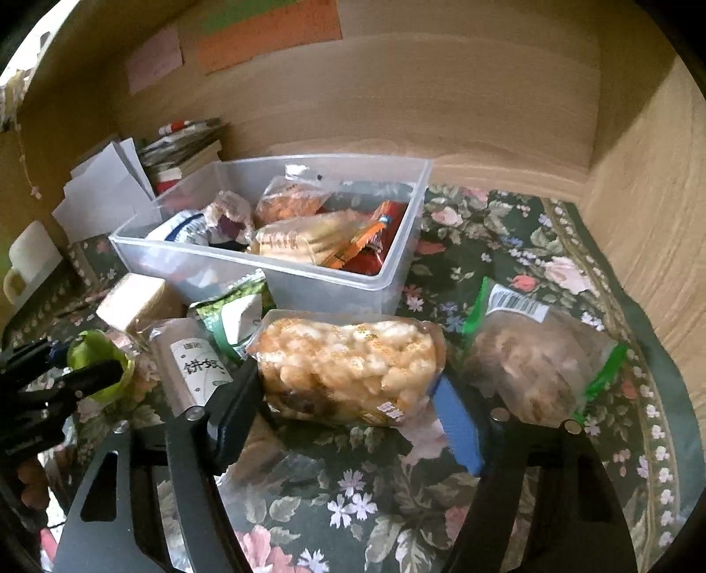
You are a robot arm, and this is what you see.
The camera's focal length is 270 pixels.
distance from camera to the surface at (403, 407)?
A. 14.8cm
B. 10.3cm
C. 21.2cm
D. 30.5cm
B
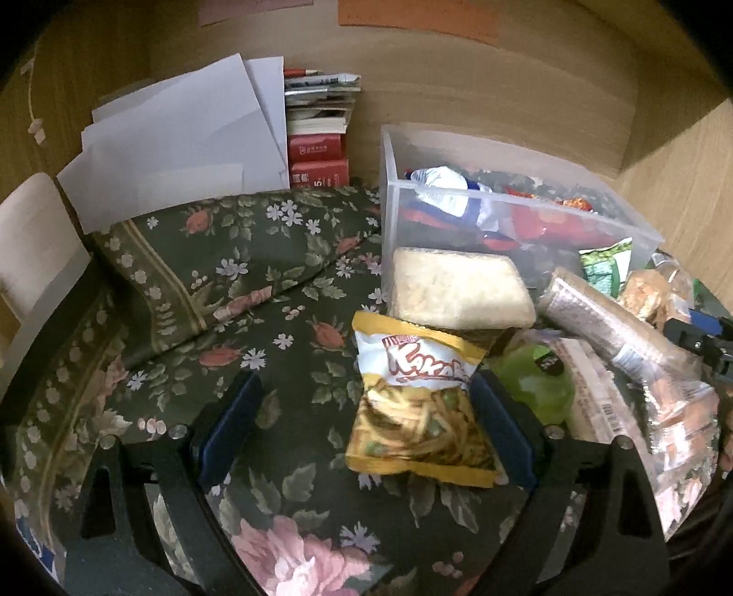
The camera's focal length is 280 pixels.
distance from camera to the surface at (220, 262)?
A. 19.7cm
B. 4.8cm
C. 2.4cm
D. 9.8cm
A
